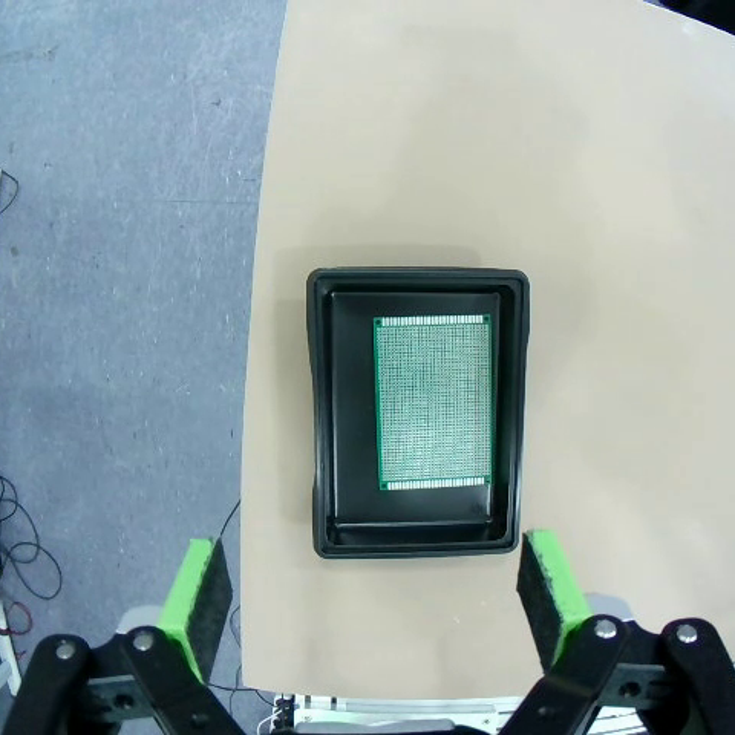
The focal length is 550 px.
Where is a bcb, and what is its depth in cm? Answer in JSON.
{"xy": [434, 401], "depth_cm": 37.1}
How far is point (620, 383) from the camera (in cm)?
37.9
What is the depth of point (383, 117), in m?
0.347
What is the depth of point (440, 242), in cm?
36.1
